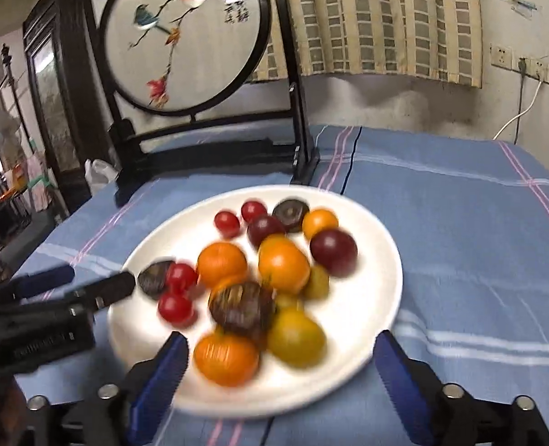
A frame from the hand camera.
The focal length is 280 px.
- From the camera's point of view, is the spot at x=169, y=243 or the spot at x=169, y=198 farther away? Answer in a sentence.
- Comparing the spot at x=169, y=243 and the spot at x=169, y=198, the more distant object is the spot at x=169, y=198.
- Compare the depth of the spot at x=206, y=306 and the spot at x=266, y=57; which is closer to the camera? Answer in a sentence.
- In this photo, of the spot at x=206, y=306 and the spot at x=266, y=57, the one closer to the camera is the spot at x=206, y=306.
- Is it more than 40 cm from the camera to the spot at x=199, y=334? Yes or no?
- No.
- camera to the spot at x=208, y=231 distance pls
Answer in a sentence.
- In this image, the depth of the spot at x=208, y=231 is roughly 32 cm.
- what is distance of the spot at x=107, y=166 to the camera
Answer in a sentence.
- Seen from the camera, the spot at x=107, y=166 lies at a depth of 112 cm.
